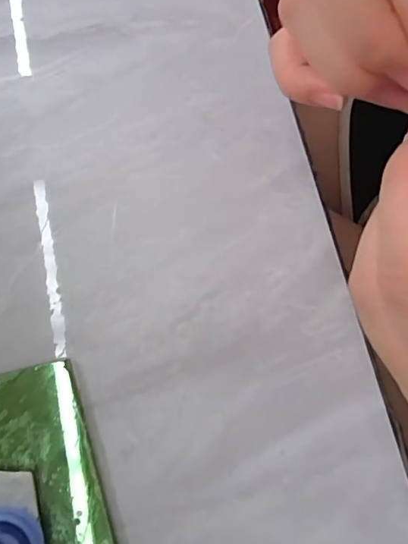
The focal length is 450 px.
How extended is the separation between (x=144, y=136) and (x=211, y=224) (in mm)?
45

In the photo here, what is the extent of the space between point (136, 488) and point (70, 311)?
6.2 cm

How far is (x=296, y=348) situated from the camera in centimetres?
18.1

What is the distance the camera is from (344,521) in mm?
180

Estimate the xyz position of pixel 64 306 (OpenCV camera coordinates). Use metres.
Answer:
(-0.053, 0.012, 0.168)

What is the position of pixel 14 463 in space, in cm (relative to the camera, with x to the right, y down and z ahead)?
(-6.5, 6.2, 16.0)

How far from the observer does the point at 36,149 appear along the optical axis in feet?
0.550

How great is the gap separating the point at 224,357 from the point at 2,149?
0.386ft

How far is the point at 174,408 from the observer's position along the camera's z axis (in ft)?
0.566

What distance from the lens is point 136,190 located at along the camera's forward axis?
17.4 centimetres

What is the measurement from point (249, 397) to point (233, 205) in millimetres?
69

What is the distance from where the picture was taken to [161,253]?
0.176 meters

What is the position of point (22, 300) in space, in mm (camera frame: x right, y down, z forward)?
(-69, 10, 167)

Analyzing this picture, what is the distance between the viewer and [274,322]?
0.590ft

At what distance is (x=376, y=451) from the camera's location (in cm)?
18.3

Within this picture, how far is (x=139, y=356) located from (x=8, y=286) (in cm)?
5.5

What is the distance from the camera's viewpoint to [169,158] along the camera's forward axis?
0.581ft

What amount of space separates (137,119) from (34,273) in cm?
7.4
